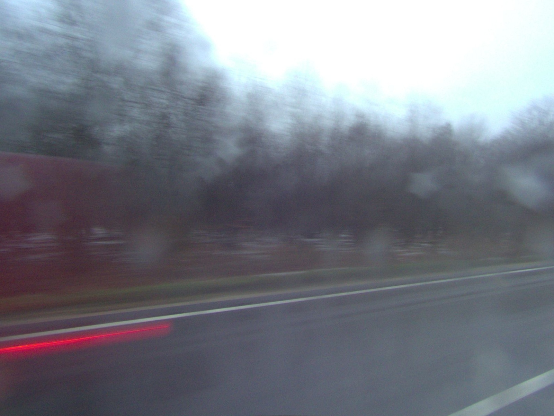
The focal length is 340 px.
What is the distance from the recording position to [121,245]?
199cm

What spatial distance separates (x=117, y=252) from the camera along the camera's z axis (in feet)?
6.47

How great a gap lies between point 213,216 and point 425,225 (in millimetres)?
22117

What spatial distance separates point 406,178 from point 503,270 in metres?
11.9

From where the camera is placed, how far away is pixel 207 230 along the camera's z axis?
2.28m

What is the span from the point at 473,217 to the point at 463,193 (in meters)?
2.03

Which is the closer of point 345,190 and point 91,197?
point 91,197

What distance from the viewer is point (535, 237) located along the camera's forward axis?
24507mm

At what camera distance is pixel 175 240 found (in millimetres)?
2148

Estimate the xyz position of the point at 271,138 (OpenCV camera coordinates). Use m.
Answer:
(-0.25, -2.97, 15.20)

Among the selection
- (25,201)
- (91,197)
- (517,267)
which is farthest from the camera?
(517,267)

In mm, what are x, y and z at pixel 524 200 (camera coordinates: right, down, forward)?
(20095, -553, 27126)

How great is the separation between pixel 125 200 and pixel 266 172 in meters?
12.2

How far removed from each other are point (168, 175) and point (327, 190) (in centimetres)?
1630

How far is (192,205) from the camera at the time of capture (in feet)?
7.47

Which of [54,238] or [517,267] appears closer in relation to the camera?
[54,238]

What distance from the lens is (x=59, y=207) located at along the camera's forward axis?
1.89 metres

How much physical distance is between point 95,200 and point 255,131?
1348 centimetres

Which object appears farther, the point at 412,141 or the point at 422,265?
the point at 412,141

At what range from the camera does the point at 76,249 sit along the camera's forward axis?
188 cm

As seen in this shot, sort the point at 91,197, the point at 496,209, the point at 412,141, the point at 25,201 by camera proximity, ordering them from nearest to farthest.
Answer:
the point at 25,201
the point at 91,197
the point at 412,141
the point at 496,209

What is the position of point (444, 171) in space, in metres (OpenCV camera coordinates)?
(9.05, -1.88, 18.16)

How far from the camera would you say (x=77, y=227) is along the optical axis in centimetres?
192
